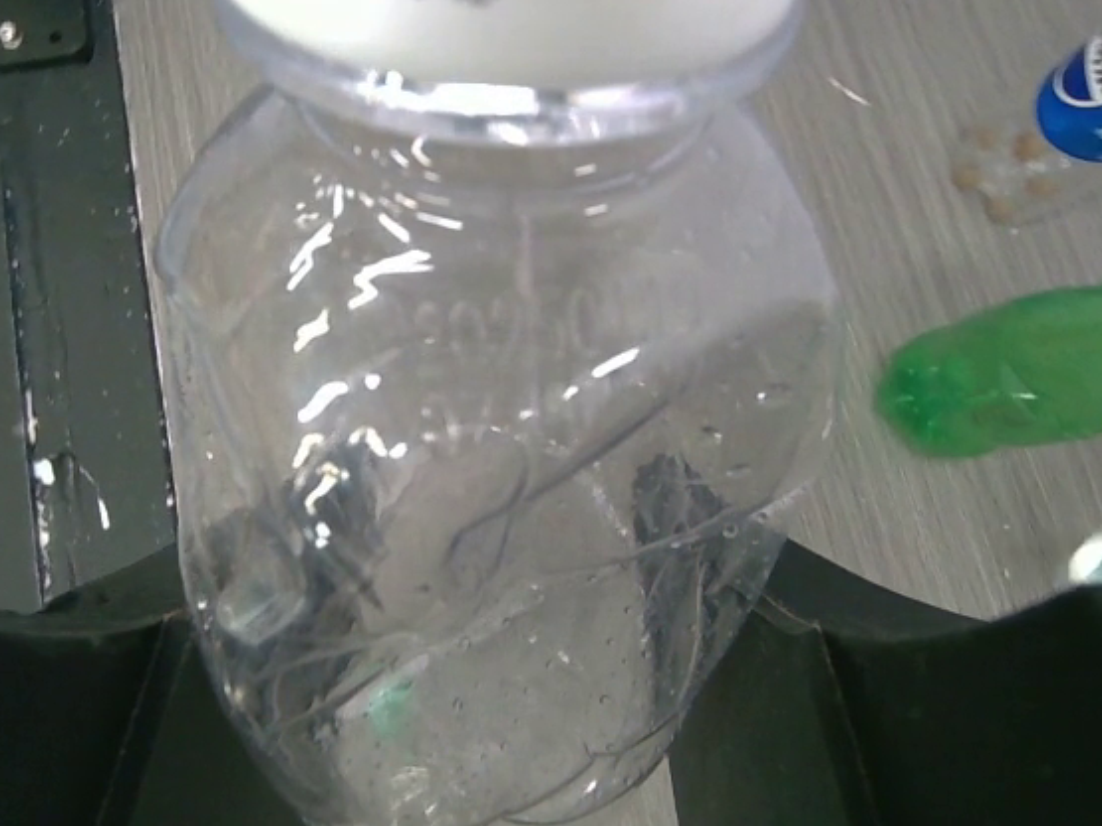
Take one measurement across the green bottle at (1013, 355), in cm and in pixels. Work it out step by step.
Real size ≈ 5.3 cm
Edges: (1005, 305), (1028, 444)
Apparent size = √((1028 − 1005)² + (444 − 305)²) = 141 px
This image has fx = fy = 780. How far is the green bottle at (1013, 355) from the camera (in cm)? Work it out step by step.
Distance from the camera = focal length × real size / apparent size = 780 × 5.3 / 141 = 29.3 cm
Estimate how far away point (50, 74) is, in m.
0.390
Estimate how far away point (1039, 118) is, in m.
0.340
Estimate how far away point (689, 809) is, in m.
0.102
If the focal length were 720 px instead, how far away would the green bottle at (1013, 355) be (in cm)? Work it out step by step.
Distance from the camera = focal length × real size / apparent size = 720 × 5.3 / 141 = 27.1 cm
